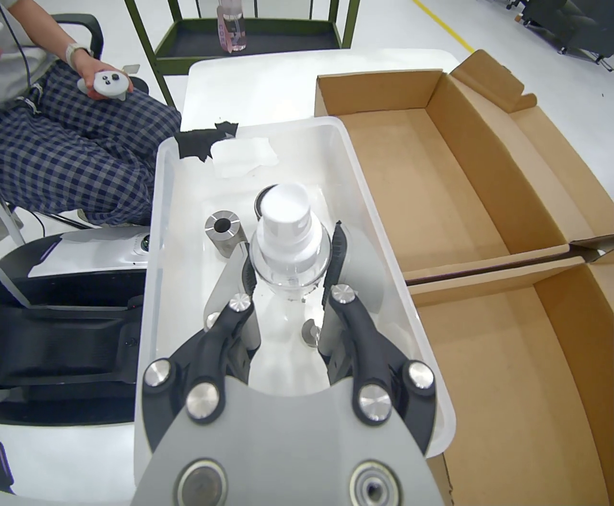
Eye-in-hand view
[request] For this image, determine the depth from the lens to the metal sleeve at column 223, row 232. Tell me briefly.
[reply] Depth: 0.256 metres.
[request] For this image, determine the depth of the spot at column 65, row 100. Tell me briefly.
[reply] Depth: 0.457 metres.
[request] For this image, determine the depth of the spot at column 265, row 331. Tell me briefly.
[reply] Depth: 0.245 metres.
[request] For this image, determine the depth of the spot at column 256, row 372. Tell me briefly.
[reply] Depth: 0.228 metres.
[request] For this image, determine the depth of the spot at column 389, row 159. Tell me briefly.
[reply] Depth: 0.347 metres.
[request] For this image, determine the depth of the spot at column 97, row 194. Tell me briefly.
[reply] Depth: 0.436 metres.
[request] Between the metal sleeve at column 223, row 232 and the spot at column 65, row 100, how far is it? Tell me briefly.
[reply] About 0.556 metres.
